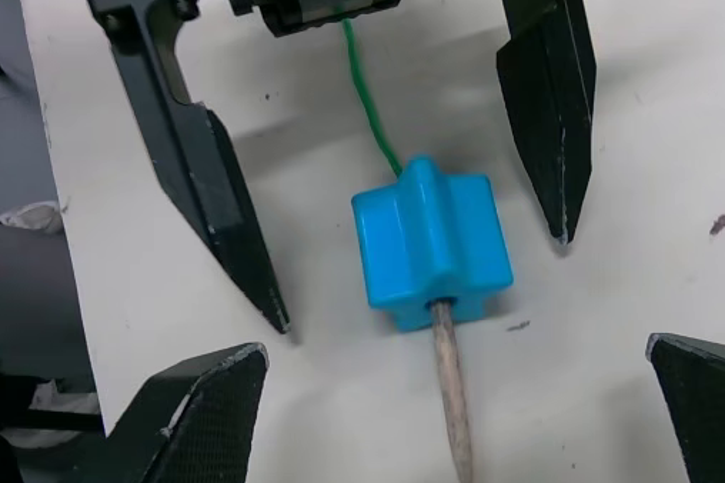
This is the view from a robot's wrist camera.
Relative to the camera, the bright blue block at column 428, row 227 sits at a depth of 12.1 cm.
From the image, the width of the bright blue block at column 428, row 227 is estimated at 3.2 cm.
